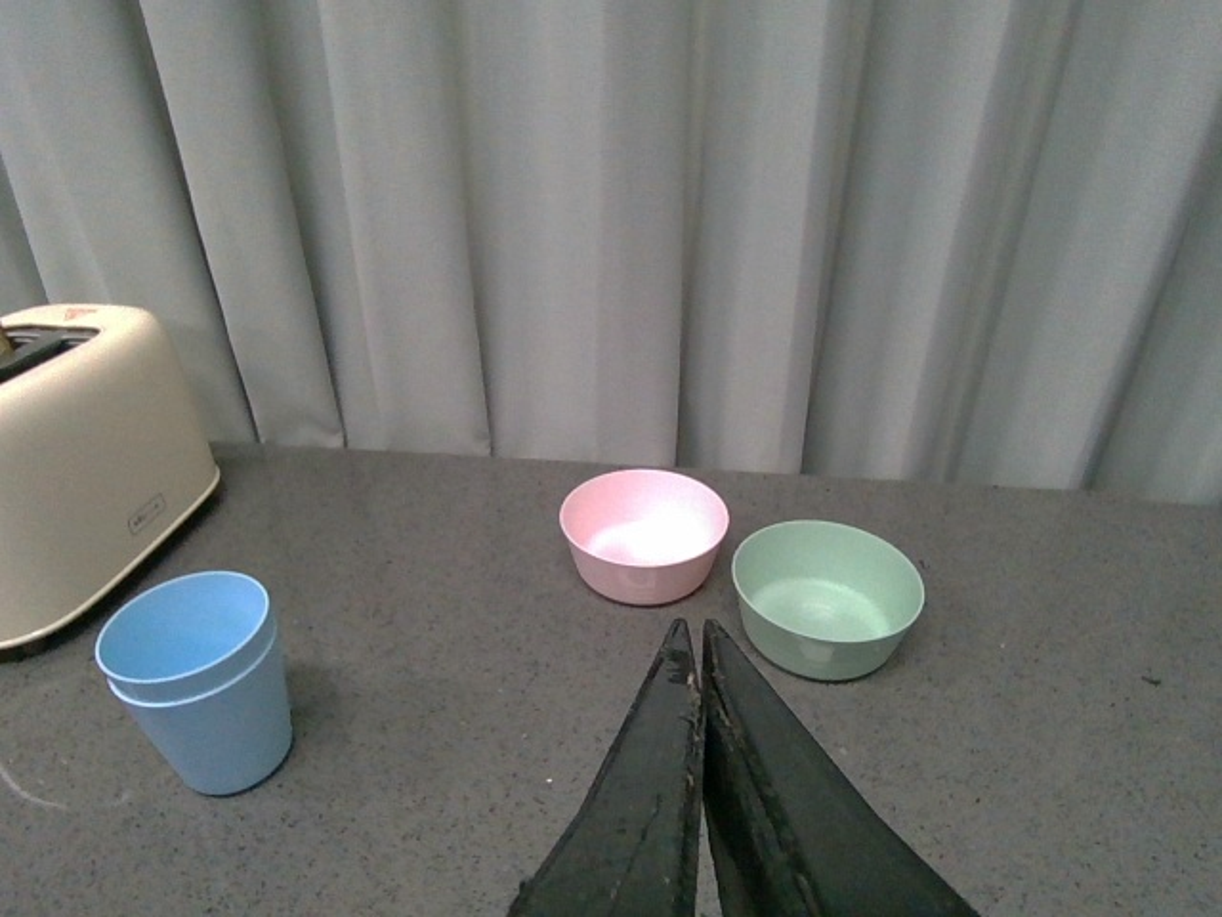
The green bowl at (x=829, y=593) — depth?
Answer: approx. 53 centimetres
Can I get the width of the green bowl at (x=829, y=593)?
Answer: approx. 12 centimetres
